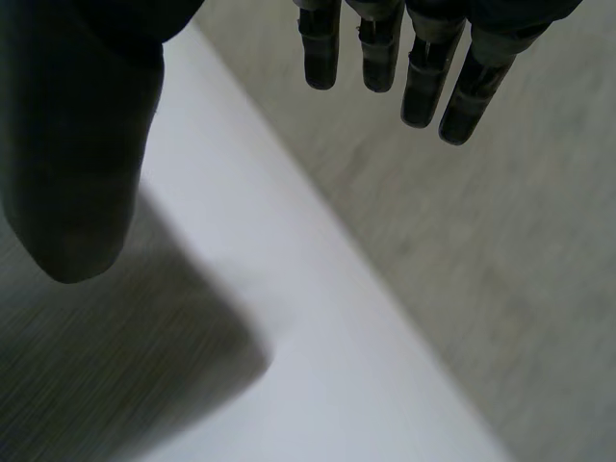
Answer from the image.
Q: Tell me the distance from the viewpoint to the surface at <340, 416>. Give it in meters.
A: 0.350 meters
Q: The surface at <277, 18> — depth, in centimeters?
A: 76.5 centimeters
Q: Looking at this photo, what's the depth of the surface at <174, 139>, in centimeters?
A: 45.2 centimeters
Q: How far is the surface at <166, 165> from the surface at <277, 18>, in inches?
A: 20.3 inches
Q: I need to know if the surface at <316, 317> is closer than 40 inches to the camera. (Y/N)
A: Y
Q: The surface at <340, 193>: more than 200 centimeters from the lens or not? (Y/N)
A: N
